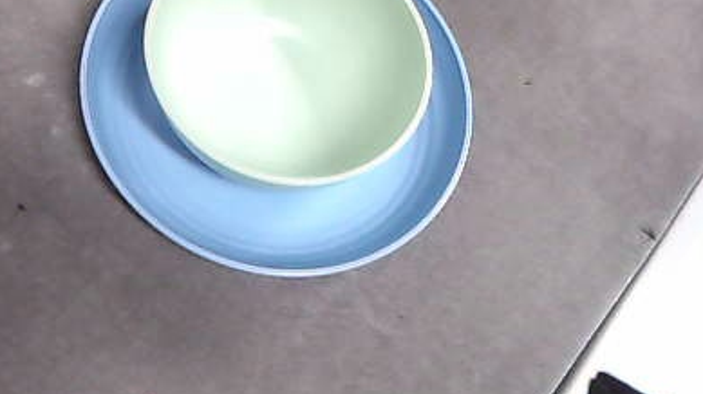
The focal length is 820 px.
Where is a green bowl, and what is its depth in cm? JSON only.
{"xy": [291, 62], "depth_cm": 44.2}
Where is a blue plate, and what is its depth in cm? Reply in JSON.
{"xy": [255, 228], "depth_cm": 40.8}
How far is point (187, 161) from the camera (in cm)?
41.6
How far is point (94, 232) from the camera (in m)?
0.399
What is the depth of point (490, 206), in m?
0.442
